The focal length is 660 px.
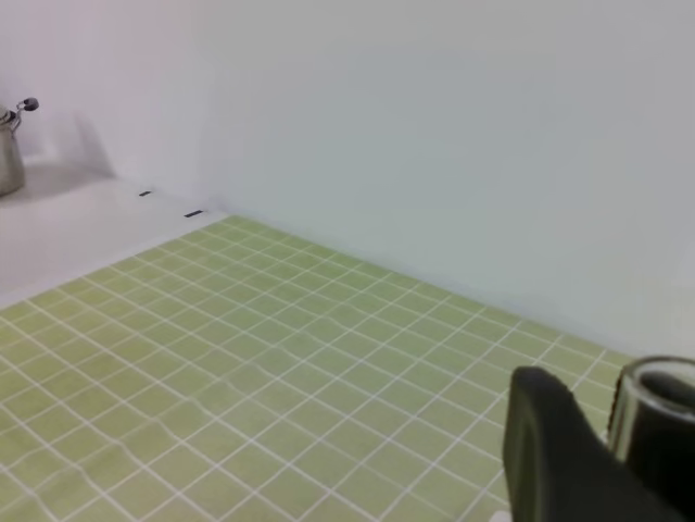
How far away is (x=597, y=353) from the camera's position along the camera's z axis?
71.1 centimetres

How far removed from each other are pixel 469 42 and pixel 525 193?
6.66 inches

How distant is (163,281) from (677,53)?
633 mm

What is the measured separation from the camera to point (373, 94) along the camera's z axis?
80.7cm

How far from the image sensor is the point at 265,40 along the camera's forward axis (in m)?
0.90

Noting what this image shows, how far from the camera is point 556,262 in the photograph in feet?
2.39

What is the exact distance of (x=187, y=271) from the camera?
89.8 centimetres

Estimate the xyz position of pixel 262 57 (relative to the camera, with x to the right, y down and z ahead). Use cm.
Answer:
(-10.1, -30.4, 91.0)

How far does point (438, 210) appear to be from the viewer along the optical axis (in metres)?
0.81

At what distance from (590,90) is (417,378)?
1.068 feet

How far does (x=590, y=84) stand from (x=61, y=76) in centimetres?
104.1

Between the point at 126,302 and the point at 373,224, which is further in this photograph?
the point at 373,224

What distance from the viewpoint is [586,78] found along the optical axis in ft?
2.08

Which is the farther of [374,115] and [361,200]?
[361,200]

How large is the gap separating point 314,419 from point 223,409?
0.09 metres

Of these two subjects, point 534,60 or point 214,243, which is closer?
point 534,60

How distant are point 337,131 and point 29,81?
2.800 ft

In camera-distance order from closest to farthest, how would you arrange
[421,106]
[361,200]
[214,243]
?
1. [421,106]
2. [361,200]
3. [214,243]

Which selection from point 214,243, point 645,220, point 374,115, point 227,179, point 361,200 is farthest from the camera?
point 227,179

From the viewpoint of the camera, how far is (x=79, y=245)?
40.00 inches

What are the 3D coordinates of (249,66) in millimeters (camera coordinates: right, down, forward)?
(-122, -299, 935)

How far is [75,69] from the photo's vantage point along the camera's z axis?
4.102 feet

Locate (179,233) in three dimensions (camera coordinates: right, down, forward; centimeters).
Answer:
(-24.3, -7.1, 102.9)
